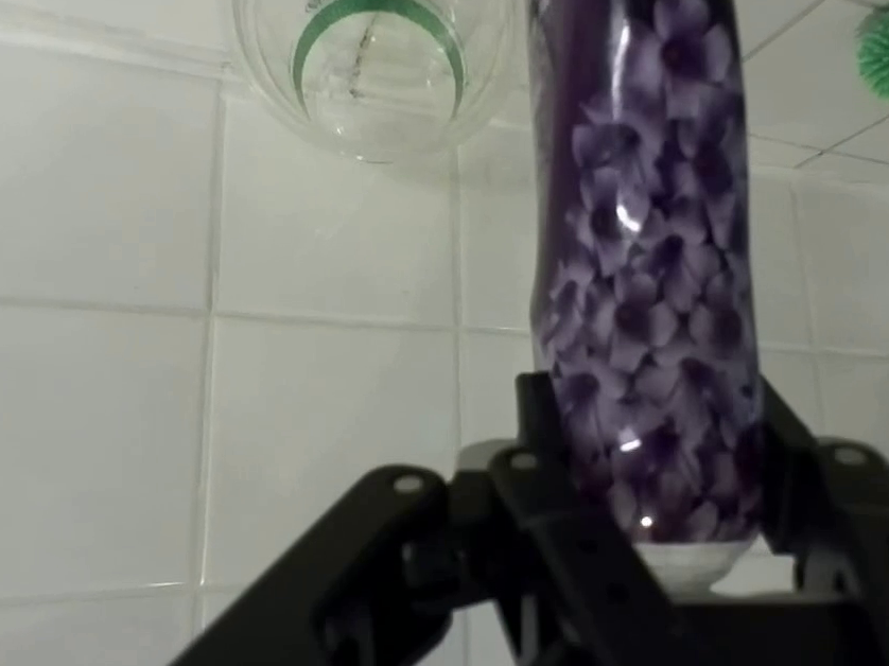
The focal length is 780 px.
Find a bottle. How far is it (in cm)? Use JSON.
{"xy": [644, 301], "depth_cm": 13.4}
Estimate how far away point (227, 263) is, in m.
0.33
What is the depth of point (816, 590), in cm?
11.1
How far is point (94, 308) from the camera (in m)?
0.31
